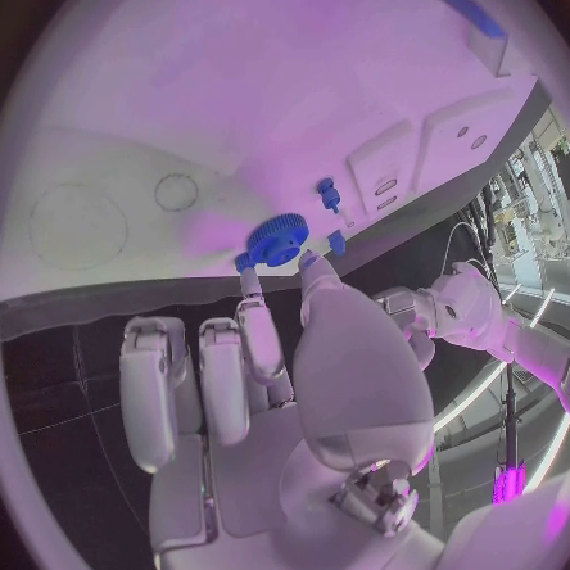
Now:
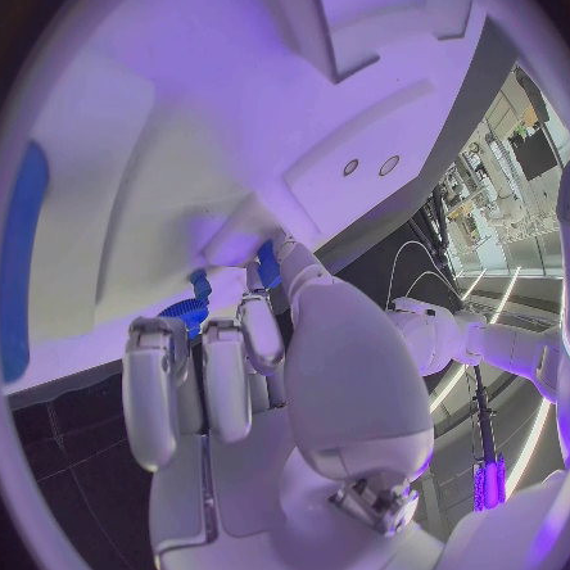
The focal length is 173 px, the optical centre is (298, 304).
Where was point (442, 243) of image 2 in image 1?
[488, 239]
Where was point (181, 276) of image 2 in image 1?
[317, 175]
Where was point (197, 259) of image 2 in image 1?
[339, 162]
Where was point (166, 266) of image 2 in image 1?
[318, 151]
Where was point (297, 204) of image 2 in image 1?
[417, 149]
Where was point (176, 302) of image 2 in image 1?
[288, 211]
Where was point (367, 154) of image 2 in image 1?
[472, 127]
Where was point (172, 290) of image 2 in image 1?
[298, 191]
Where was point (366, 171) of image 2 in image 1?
[465, 140]
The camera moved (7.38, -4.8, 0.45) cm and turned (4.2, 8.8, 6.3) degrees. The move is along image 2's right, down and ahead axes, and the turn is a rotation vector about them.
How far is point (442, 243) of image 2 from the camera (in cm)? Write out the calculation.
Same point in image 1: (488, 239)
Lens distortion: too large to triangulate
Estimated depth ≈ 52.4 cm
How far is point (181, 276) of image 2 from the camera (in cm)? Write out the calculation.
Same point in image 1: (317, 175)
Lens distortion: too large to triangulate
Estimated depth ≈ 10.9 cm
